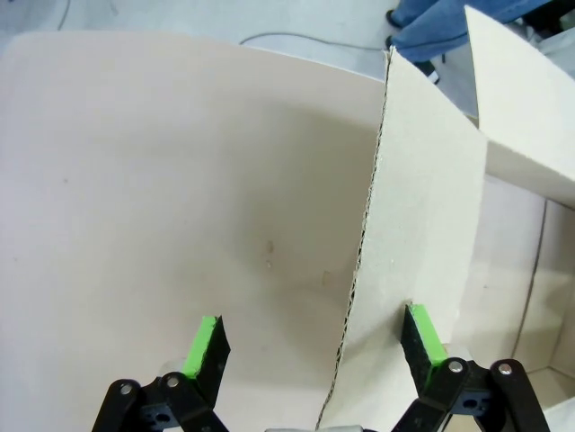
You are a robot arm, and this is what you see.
[request] If I'm looking through this camera, how far away is the point at 522,214? Roughly is fine. Tell me briefly.
[reply] Looks like 32 cm.
[request] Tell me the distance from the viewpoint to the point at 212,193. Roughly is fine. Tell me briefly.
[reply] Close to 26 cm.
[request] What is the depth value of the point at 131,314? Roughly is fine. Tell me briefly.
[reply] About 26 cm.
[request] Tell me how far into the scene the point at 257,31 sits, measured from the camera. Roughly is fine. Tell me briefly.
[reply] I'd estimate 113 cm.
[request] Would the point at 346,88 be more than 20 cm from the camera in this shot? True or false?
[reply] true
[request] Can you tell how far the point at 450,292 is from the camera? Roughly is fine. Tell me briefly.
[reply] 17 cm.
[request] What's the z-distance of the point at 229,231 from the camera? Roughly is fine. Tell me briefly.
[reply] Estimated at 27 cm.
